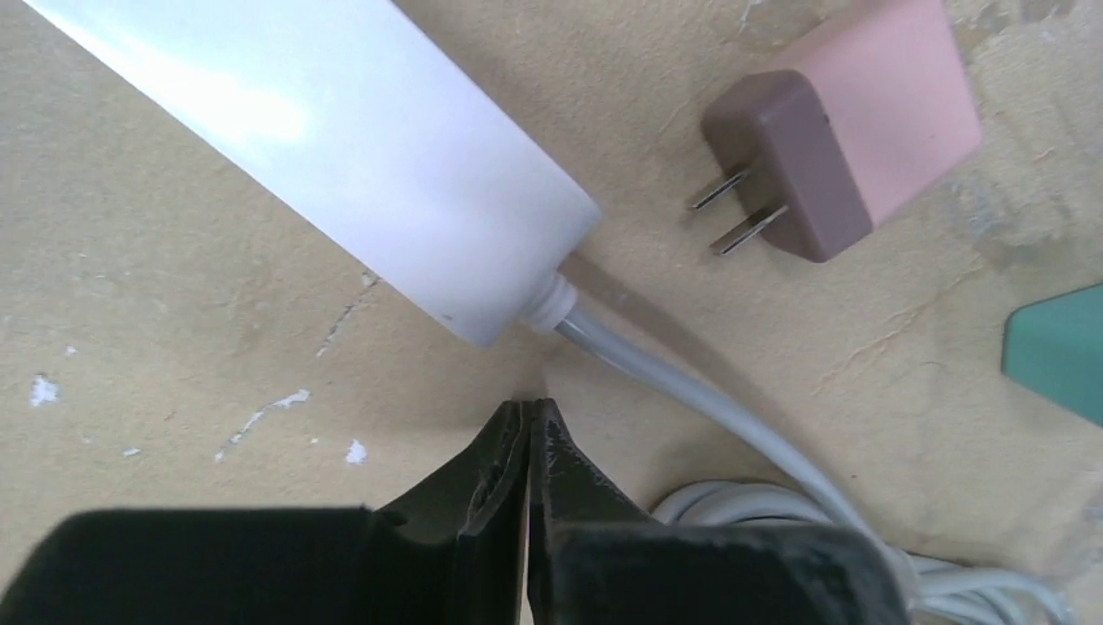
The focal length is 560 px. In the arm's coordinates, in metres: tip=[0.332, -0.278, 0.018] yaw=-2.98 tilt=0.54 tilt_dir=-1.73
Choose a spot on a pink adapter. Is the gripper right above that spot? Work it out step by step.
Pink adapter: pixel (844, 126)
Where the gripper would land: (528, 405)
Gap right in the picture ≈ 0.060 m
Gap up in the picture ≈ 0.072 m
Picture right, in the arm's axes = (cos(yaw), sin(yaw)) = (cos(-2.98), sin(-2.98)) = (-0.987, -0.161)
Picture up, in the arm's axes = (-sin(yaw), cos(yaw)) = (0.161, -0.987)
Move = gap right * picture right + gap up * picture up = 0.060 * (-0.987, -0.161) + 0.072 * (0.161, -0.987) = (-0.048, -0.081) m
Goal = tip + move = (0.332, -0.278) + (-0.048, -0.081) = (0.284, -0.359) m
Length of the move = sqrt((-0.048)^2 + (-0.081)^2) = 0.094 m
Lined up (within 0.02 m)? 0.094 >= 0.02, so no
